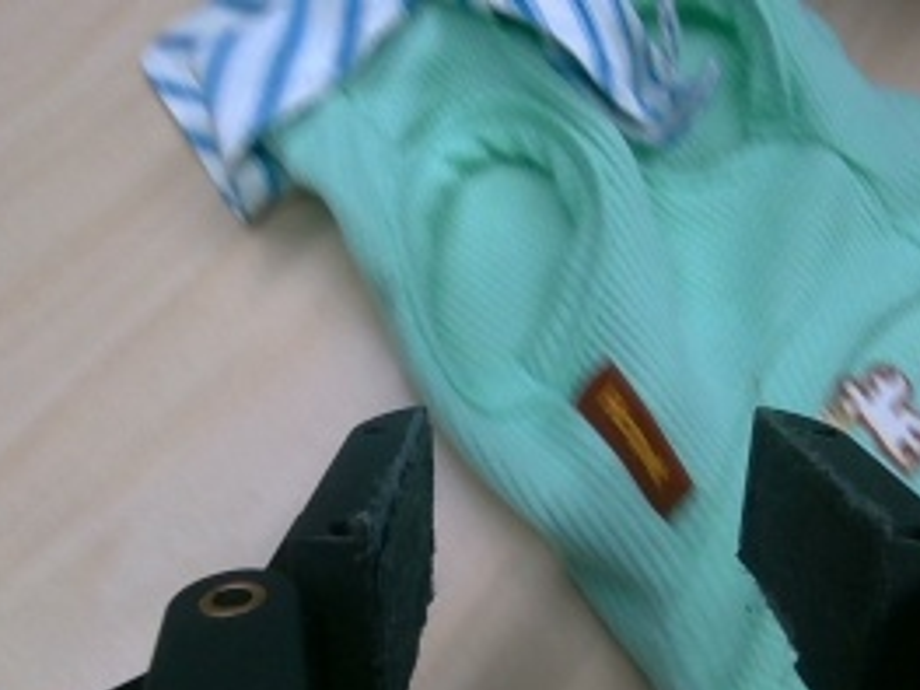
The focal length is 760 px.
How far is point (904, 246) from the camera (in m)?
0.187
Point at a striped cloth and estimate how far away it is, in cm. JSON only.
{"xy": [253, 57], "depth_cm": 17.3}
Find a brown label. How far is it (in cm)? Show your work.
Pixel: (610, 404)
Edge pixels: (593, 380), (681, 498)
Apparent size = sqrt((681 - 593)^2 + (498 - 380)^2) = 147 px
Actual size ≈ 3.1 cm
Depth = focal length * actual size / apparent size = 760 * 3.1 / 147 = 16.0 cm
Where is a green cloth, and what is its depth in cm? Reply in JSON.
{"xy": [886, 267], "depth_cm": 18.4}
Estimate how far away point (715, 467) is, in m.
0.161
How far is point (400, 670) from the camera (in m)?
0.082
